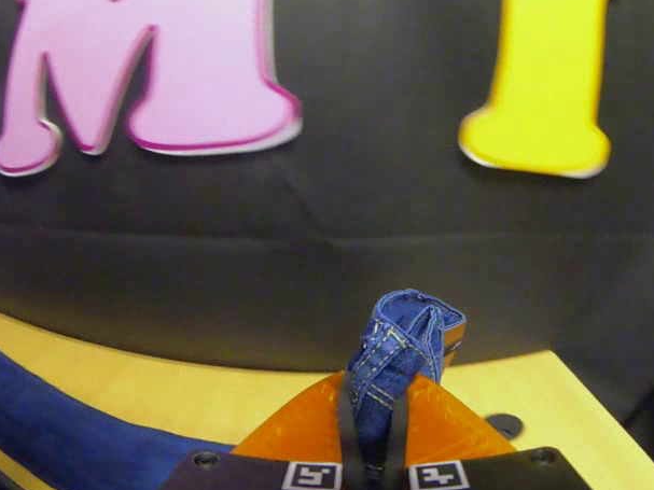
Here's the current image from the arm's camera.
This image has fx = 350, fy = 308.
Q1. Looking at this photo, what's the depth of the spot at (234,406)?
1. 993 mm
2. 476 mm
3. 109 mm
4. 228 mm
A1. 2

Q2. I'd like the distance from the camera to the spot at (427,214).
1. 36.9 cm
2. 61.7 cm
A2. 1

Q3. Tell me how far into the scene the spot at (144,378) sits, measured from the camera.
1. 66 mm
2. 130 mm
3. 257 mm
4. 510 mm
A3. 4

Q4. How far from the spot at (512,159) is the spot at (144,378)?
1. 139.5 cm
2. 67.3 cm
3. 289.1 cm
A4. 2

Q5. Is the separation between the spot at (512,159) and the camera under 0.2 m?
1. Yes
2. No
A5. 2

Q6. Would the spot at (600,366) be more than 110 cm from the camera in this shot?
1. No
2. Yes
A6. 1

